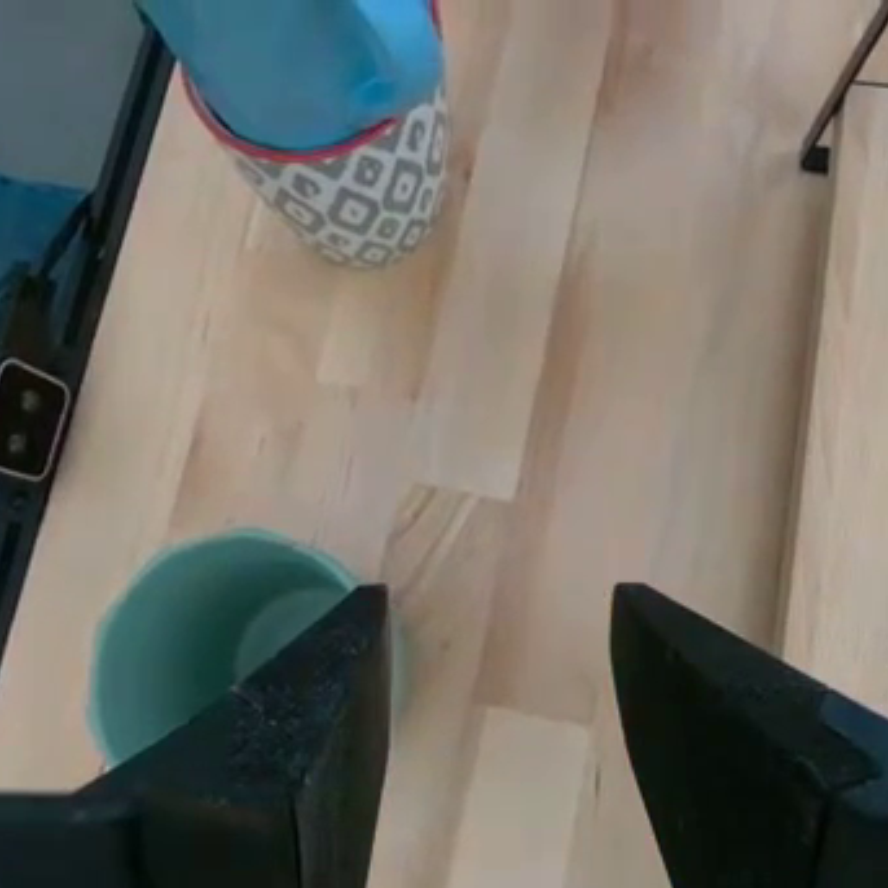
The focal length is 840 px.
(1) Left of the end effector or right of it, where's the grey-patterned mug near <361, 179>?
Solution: Left
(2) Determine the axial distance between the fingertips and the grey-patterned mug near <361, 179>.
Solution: 18.7 cm
